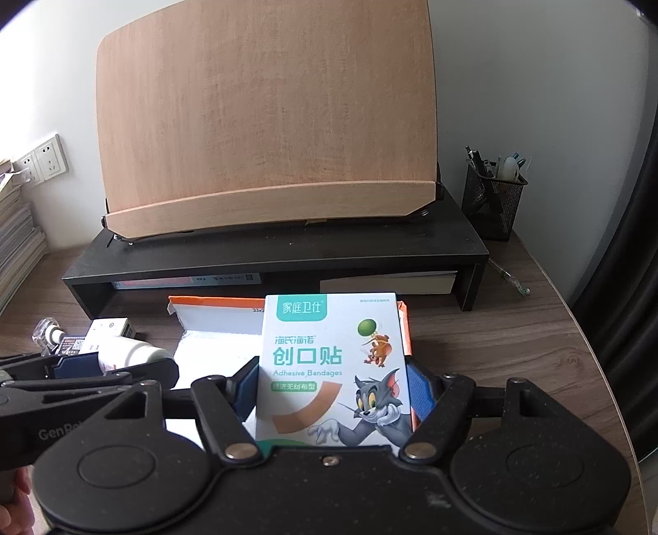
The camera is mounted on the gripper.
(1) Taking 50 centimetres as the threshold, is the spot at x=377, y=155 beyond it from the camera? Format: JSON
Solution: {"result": false}
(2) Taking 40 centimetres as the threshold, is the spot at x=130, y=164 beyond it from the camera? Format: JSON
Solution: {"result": false}
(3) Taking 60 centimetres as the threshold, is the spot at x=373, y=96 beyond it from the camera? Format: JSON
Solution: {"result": false}
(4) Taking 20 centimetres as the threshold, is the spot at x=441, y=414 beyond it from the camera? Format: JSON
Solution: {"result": false}
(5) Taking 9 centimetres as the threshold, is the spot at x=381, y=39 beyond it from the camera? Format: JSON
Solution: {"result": true}
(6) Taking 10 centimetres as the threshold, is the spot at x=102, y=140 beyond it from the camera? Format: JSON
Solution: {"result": true}
